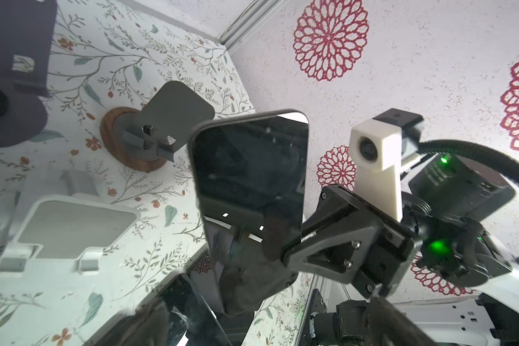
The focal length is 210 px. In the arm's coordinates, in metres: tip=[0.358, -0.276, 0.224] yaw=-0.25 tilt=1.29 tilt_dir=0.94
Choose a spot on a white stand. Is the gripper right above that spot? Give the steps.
White stand: at (67, 230)
Where the gripper would land: (84, 336)
Offset right in the picture ≈ -0.058 m
Offset up in the picture ≈ 0.063 m
Picture right, in the arm's axes = (cos(yaw), sin(yaw)) = (cos(-0.25), sin(-0.25)) = (0.969, -0.247)
Picture up, in the arm's axes = (-sin(yaw), cos(yaw)) = (0.247, 0.969)
Move = offset right * picture right + offset up * picture up = -0.058 * (0.969, -0.247) + 0.063 * (0.247, 0.969) = (-0.041, 0.075) m
Goal = tip + move = (0.358, -0.276) + (-0.041, 0.075) = (0.317, -0.201) m
Length of the move = sqrt((-0.041)^2 + 0.075^2) = 0.085 m
Lined up (within 0.02 m)? 0.085 >= 0.02, so no
